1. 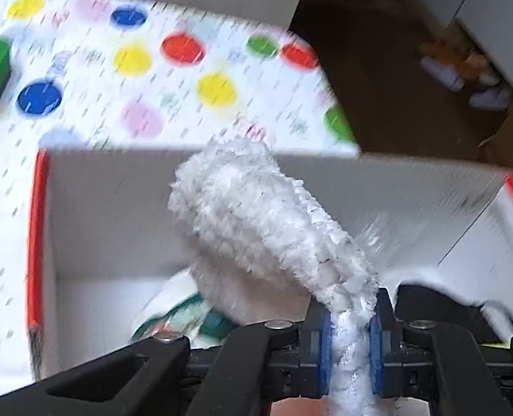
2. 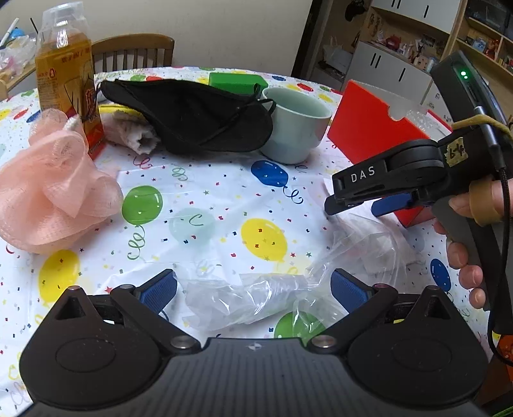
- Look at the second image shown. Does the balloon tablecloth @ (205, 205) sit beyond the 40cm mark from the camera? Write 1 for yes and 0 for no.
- 0
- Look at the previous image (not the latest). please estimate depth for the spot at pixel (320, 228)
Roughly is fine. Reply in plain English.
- The spot at pixel (320, 228) sits about 14cm away.
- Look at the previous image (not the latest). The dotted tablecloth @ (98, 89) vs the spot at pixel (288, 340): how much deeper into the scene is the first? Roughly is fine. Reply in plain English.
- The dotted tablecloth @ (98, 89) sits 28cm further back.
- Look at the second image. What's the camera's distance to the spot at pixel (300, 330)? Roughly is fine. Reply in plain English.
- Around 15cm.
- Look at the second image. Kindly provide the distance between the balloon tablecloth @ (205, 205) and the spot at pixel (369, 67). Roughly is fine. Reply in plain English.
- Estimated: 245cm.
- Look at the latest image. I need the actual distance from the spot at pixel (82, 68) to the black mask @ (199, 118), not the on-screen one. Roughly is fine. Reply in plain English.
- Best guess: 14cm.
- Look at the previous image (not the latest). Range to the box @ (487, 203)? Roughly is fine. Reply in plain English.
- Somewhere near 30cm.
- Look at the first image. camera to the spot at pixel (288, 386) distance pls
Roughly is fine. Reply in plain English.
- The depth is 10cm.
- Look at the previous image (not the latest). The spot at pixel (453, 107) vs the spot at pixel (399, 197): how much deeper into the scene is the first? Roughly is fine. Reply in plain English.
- 167cm farther.
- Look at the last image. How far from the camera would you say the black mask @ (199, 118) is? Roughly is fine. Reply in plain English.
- It's about 25cm away.
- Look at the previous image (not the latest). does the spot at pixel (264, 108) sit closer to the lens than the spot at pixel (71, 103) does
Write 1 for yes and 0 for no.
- 0
